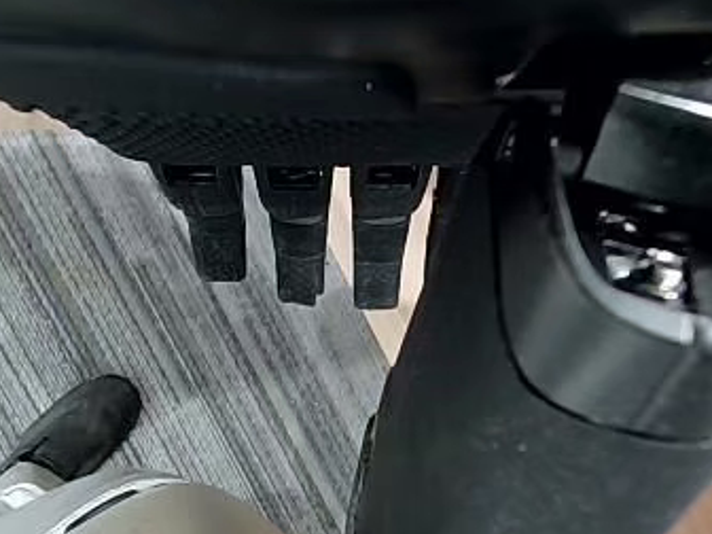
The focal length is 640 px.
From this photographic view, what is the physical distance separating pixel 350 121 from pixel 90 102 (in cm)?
3.0

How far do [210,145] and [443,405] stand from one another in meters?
0.047

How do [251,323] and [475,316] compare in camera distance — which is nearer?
[475,316]

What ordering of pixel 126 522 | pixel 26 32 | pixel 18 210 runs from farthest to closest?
pixel 18 210 → pixel 126 522 → pixel 26 32

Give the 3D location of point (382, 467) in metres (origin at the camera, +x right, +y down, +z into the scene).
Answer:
(0.003, 0.025, 0.079)

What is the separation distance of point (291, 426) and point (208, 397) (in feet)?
0.287

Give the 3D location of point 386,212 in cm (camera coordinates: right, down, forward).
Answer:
(0.7, -1.2, 13.9)

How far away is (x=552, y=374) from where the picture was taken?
0.057m

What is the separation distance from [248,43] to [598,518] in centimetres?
5.6

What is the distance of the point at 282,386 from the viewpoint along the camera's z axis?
634mm

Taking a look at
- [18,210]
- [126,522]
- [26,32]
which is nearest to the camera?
[26,32]

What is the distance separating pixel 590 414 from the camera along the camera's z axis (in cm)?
5.7

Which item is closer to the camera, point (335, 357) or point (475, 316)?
point (475, 316)

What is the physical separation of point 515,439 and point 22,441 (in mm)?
555

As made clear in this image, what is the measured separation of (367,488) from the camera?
86 mm

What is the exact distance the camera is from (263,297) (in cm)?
63.8

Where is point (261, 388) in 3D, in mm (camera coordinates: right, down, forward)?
(-92, 119, 625)

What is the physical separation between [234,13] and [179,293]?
577mm

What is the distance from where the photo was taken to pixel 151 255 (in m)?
0.599

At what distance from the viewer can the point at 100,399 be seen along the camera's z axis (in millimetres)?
530

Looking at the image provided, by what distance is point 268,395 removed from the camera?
626mm

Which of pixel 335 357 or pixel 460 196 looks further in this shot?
pixel 335 357

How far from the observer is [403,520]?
7.7cm
